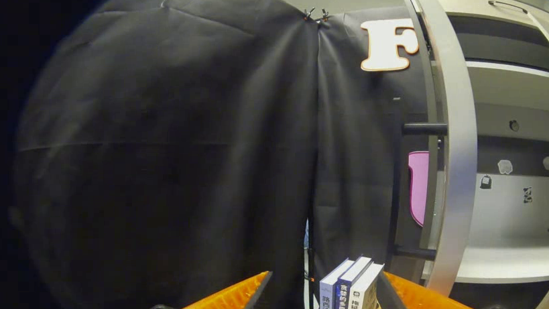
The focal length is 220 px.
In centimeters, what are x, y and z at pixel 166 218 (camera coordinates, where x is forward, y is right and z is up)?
(40.2, -24.0, -14.1)

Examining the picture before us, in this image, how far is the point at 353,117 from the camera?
0.750m

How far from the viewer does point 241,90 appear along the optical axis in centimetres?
56.8

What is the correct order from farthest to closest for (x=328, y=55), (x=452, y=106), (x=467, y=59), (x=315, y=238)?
1. (x=328, y=55)
2. (x=315, y=238)
3. (x=467, y=59)
4. (x=452, y=106)

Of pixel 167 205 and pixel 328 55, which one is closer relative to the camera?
pixel 167 205

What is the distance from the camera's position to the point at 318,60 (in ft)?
2.766

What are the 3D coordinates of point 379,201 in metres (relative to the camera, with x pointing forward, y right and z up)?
(0.677, 0.371, -0.187)

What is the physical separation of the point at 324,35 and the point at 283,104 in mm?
540

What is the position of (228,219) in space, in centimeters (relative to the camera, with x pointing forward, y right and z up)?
(50.3, -12.1, -17.6)

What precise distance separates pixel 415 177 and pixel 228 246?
1.889 ft

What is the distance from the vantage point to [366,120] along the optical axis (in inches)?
28.40

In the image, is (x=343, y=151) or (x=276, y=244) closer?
(x=276, y=244)

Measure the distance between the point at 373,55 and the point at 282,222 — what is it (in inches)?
29.69

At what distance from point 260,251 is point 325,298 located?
9.46 inches

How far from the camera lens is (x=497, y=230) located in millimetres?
296

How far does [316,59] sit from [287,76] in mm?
249

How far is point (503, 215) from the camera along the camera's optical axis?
294mm

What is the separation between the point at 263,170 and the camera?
60.1cm

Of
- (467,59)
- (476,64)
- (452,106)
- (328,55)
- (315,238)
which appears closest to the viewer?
(452,106)

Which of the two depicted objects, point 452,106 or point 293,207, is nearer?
point 452,106

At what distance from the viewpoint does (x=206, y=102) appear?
49.3 centimetres

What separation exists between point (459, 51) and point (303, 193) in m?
0.687

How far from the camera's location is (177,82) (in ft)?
1.424
